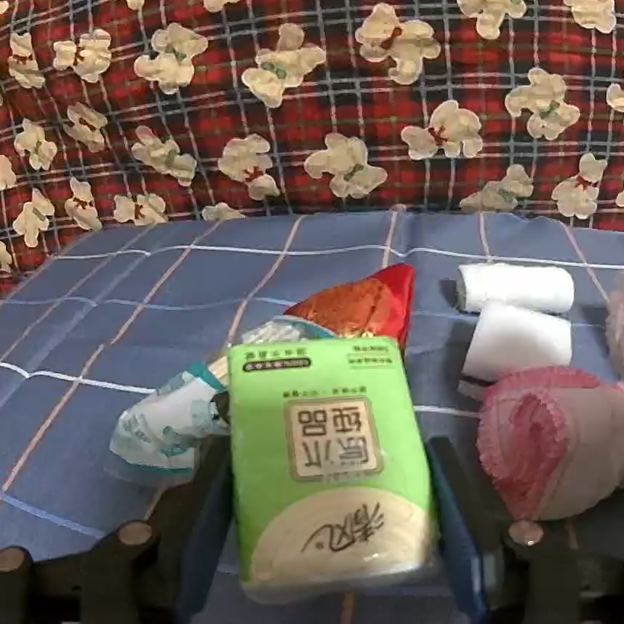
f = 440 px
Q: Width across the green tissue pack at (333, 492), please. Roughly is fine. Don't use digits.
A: five centimetres
